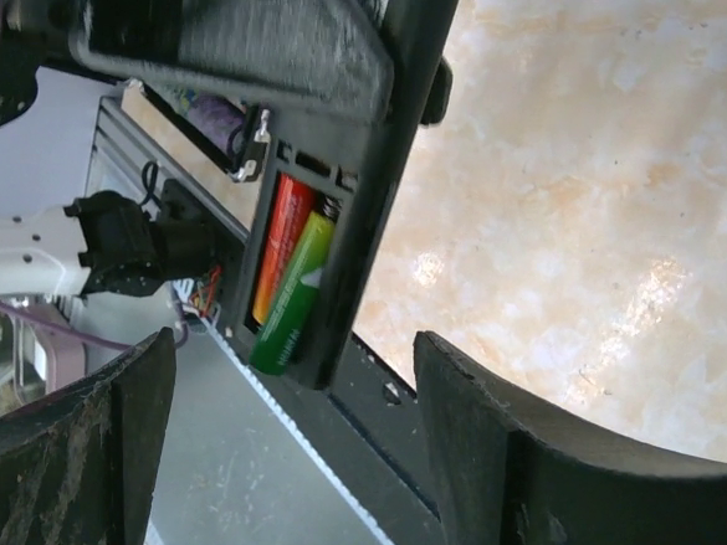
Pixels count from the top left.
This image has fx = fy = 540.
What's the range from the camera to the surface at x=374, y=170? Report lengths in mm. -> Close to 117 millimetres.
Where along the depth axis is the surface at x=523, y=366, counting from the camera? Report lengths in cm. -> Somewhere near 35.2 centimetres.
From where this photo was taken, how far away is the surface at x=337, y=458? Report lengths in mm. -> Approximately 462 millimetres.
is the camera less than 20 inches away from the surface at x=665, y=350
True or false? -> true
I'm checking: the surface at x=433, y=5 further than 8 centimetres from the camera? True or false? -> true
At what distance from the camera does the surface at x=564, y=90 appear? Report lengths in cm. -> Estimated at 31.7 centimetres.
